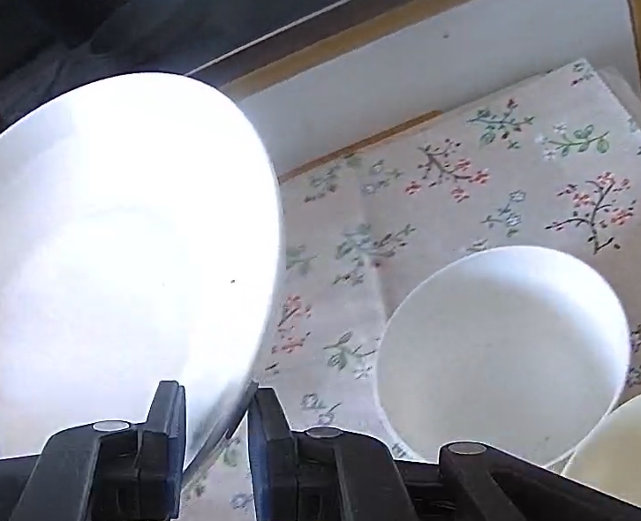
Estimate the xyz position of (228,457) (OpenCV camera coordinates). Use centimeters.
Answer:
(-4.7, 10.4, 33.6)

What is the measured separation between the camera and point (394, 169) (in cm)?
43.1

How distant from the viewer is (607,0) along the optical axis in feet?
1.374

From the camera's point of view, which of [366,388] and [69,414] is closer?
[69,414]

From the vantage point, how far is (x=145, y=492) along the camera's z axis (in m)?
0.091

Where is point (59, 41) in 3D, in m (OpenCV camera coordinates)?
(-0.152, -0.131, 0.354)

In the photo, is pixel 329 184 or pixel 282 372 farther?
pixel 329 184

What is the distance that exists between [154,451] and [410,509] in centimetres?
4.2

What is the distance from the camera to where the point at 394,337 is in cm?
28.9

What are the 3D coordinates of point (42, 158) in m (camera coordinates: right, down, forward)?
(-0.089, -0.033, 0.197)

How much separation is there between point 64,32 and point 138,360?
0.267 meters

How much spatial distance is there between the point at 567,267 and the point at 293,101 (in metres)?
0.247

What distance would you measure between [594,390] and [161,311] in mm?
204

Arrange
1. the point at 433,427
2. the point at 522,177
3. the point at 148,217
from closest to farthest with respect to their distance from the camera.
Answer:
the point at 148,217, the point at 433,427, the point at 522,177

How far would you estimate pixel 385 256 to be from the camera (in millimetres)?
384

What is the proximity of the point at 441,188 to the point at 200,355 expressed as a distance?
10.84 inches

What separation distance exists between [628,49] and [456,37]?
0.144 meters

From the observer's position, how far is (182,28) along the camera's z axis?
362 mm

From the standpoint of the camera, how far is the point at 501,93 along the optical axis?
0.439 metres

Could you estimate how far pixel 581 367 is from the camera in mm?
288

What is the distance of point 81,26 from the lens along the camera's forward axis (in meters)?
0.351

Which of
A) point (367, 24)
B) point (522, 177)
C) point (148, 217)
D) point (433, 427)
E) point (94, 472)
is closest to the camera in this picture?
point (94, 472)

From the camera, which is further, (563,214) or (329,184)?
(329,184)
